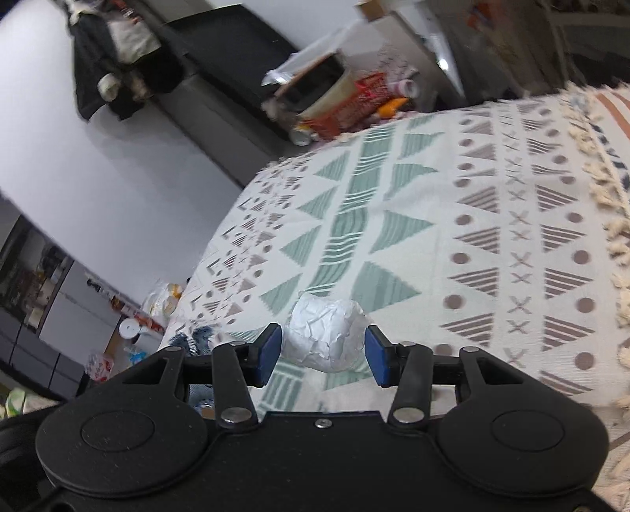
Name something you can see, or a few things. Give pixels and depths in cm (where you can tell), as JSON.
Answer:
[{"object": "crumpled white ball", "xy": [324, 335], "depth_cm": 13.1}, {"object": "denim scrap", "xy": [202, 340]}, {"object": "blanket", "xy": [472, 236], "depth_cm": 26.4}]

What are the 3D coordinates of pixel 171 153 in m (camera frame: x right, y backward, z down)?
(-0.843, -1.405, -0.589)

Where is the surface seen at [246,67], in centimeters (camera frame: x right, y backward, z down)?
(-20.5, -65.0, -51.7)

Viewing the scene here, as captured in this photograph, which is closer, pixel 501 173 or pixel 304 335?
pixel 304 335

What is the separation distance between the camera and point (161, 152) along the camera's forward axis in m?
1.35

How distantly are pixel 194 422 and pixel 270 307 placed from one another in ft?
1.16

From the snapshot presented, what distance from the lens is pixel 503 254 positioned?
0.771 ft

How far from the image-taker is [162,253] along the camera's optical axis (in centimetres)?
137.4

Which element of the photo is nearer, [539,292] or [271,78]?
[539,292]

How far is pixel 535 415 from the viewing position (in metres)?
0.05

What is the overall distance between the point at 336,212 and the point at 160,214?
1.30m

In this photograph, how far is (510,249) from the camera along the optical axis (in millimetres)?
233

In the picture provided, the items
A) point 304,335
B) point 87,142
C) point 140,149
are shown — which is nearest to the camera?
point 304,335

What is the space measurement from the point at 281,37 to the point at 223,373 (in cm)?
105.1

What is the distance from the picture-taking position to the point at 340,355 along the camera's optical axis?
0.13m

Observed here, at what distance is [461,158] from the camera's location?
12.79 inches

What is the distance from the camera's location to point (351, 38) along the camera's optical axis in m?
0.54

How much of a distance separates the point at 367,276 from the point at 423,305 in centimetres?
7.4
